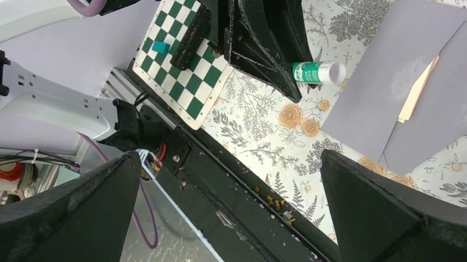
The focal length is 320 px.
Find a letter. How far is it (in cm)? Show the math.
Pixel: (418, 89)
Edges: (401, 122), (429, 63)
Size in pixels = sqrt((429 - 401)^2 + (122 - 63)^2) = 65 px
Real size: about 8.2 cm
Distance from the camera = focal length * real size / size in pixels = 320 * 8.2 / 65 = 40.4 cm
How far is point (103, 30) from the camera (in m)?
0.82
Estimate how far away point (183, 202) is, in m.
0.62
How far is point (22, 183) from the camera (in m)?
1.01
